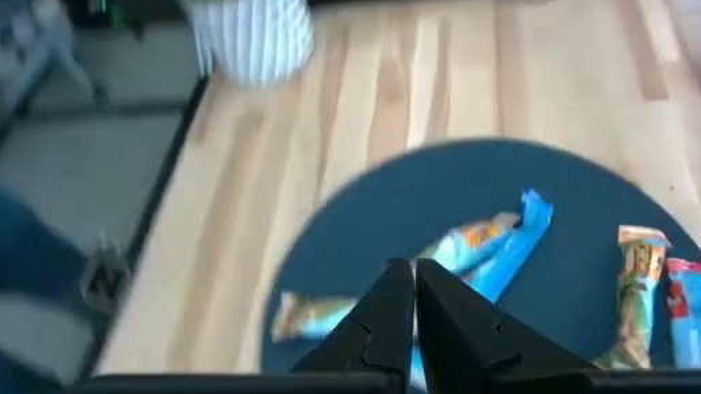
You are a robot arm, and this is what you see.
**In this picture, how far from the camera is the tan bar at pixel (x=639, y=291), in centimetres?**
~31.7 cm.

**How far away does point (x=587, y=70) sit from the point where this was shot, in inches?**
~18.5 in.

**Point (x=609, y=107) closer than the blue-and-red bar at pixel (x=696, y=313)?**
No.

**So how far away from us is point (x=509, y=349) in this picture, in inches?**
~2.4 in.

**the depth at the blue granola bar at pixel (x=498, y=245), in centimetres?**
~37.0 cm.

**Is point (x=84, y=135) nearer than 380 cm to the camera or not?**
Yes.

